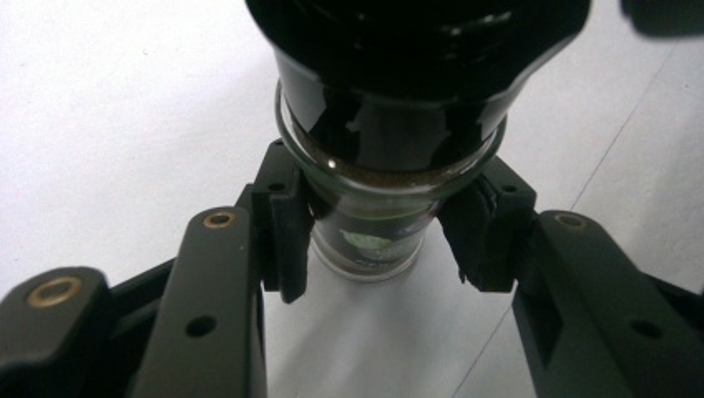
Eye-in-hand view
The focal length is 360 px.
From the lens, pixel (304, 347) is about 120mm away.
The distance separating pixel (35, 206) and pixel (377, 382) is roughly 144mm.
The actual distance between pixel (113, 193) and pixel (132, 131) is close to 29mm.
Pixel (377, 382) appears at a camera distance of 116mm.
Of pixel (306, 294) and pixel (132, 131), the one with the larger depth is pixel (132, 131).
